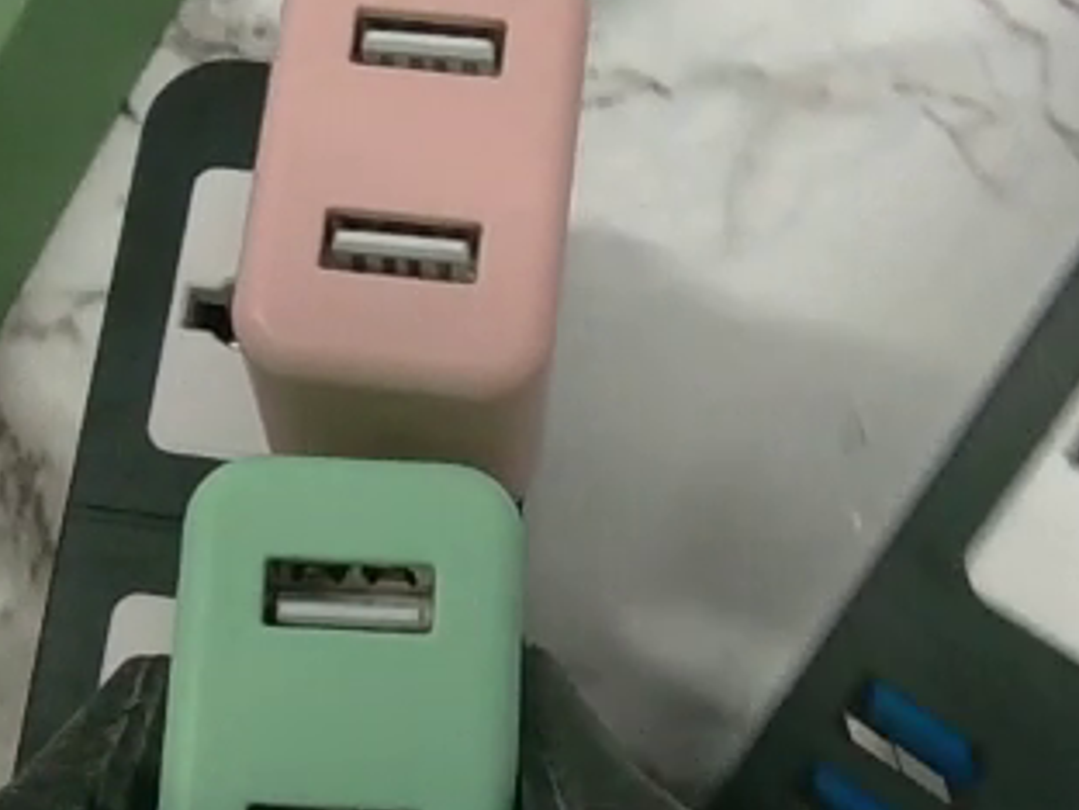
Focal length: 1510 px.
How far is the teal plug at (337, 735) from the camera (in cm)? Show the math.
Actual span ~ 2.5 cm
Edges: (167, 725), (513, 746)
Apparent span = sqrt((513 - 167)**2 + (746 - 725)**2) = 347 px
Depth = focal length * actual span / apparent span = 1510 * 2.5 / 347 = 10.9 cm
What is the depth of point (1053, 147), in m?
0.19
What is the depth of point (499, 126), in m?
0.12
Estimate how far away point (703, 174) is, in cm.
20.1
